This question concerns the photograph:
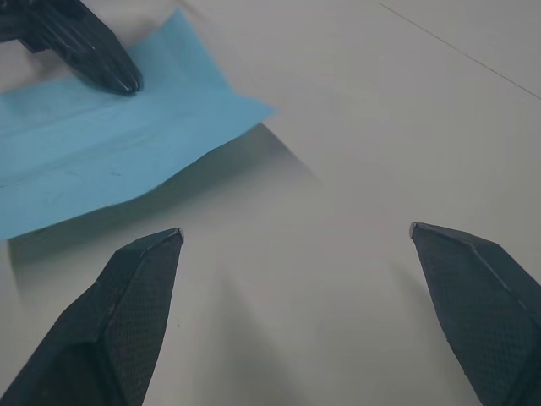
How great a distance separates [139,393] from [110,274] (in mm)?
25

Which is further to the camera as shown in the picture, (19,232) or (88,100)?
(88,100)

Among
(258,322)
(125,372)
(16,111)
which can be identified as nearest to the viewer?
(125,372)

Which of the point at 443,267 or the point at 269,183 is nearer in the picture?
the point at 443,267

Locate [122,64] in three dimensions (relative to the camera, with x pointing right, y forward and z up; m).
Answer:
(-0.095, 0.211, 0.087)

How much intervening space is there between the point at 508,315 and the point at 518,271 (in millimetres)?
10

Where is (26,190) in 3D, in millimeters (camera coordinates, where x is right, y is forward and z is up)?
(-119, 160, 5)

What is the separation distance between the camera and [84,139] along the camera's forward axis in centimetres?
19.1

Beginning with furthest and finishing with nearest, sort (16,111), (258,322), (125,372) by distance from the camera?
(16,111) → (258,322) → (125,372)

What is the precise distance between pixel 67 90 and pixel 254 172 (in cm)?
14.2

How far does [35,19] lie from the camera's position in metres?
0.203

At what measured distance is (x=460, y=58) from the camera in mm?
247

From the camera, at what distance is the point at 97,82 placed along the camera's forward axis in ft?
0.699

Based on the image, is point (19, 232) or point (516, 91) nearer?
point (19, 232)

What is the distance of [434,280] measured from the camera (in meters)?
0.090

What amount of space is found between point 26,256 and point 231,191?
96 millimetres

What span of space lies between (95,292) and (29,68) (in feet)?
0.798

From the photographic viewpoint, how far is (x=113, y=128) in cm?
19.7

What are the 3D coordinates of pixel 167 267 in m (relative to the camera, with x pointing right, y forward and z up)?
(-0.027, 0.087, -0.018)

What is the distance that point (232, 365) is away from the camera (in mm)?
116

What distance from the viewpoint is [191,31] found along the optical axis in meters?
0.226

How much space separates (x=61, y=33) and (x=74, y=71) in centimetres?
2.4

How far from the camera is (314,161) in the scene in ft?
0.587
